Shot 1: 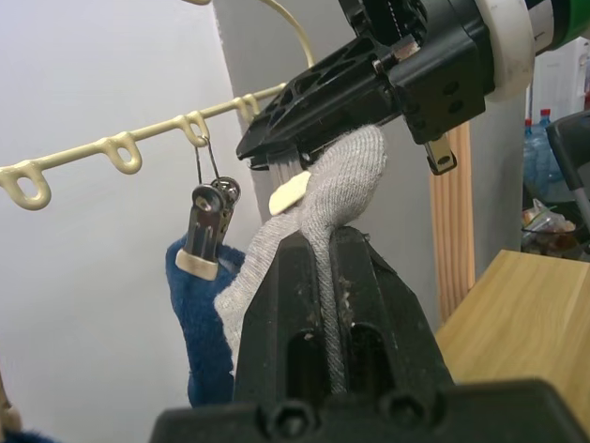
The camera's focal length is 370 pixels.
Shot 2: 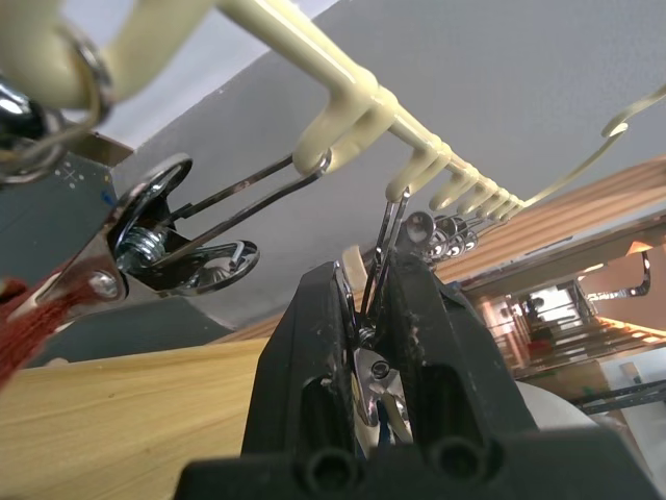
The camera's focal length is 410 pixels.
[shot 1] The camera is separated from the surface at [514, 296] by 17 in.
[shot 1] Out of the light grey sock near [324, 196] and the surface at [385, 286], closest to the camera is the surface at [385, 286].
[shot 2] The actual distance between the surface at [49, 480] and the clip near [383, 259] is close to 10 in.
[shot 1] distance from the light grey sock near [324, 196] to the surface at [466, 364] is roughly 13 in
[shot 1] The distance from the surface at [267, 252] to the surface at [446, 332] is 14 in.
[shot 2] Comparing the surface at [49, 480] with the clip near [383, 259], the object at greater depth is the surface at [49, 480].
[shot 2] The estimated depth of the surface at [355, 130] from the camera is 4 in.
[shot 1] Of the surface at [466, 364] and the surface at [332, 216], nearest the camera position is the surface at [332, 216].
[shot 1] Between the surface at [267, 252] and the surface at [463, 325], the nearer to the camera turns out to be the surface at [267, 252].
